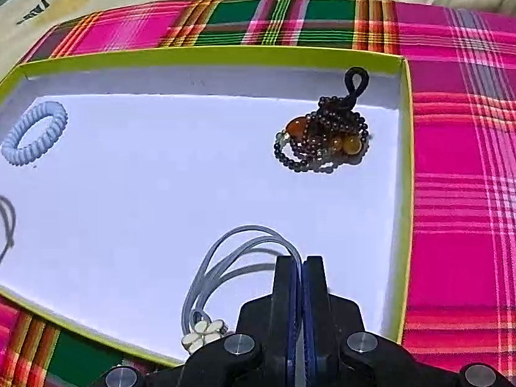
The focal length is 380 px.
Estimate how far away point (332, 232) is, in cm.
15.5
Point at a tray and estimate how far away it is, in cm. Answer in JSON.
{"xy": [97, 236], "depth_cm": 16.3}
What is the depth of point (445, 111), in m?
0.19
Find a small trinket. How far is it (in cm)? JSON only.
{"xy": [333, 134], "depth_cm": 16.8}
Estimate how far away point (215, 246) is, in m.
0.15
